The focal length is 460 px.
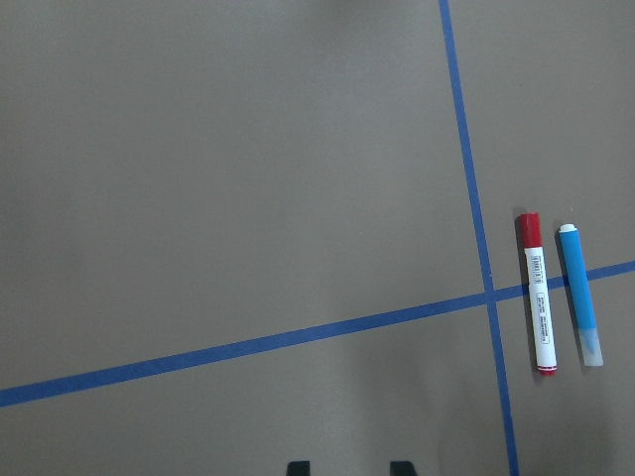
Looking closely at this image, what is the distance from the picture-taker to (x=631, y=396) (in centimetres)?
45.3

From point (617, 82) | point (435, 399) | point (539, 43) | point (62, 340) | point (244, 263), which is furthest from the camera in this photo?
point (617, 82)

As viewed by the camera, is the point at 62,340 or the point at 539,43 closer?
the point at 62,340

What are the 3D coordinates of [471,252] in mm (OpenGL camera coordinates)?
(132, -11, -394)

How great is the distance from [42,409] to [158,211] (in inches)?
5.38

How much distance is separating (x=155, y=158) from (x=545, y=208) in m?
0.343

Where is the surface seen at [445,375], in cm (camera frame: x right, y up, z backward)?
(10.5, -11.0, -37.6)

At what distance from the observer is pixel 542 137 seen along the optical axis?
0.432 meters

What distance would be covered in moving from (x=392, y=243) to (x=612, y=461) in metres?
0.314

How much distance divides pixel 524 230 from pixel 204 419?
0.307 metres

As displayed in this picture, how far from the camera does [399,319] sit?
36.4cm

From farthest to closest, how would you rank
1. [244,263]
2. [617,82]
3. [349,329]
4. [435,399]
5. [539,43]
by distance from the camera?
1. [617,82]
2. [539,43]
3. [435,399]
4. [349,329]
5. [244,263]

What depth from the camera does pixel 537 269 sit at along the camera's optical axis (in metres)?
0.403

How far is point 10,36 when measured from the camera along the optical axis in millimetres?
279

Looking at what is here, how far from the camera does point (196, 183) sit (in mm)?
314

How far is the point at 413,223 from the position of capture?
1.230 feet

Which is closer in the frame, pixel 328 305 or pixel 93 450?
pixel 93 450

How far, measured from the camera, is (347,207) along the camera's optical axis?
1.163 feet

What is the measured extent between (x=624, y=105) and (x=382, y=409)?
40.1cm

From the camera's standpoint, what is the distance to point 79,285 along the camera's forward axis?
28.5 cm

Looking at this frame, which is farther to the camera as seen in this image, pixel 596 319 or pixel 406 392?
pixel 596 319

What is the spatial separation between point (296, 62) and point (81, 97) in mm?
151

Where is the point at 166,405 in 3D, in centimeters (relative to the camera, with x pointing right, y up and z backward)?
(-9.8, -10.7, -29.8)
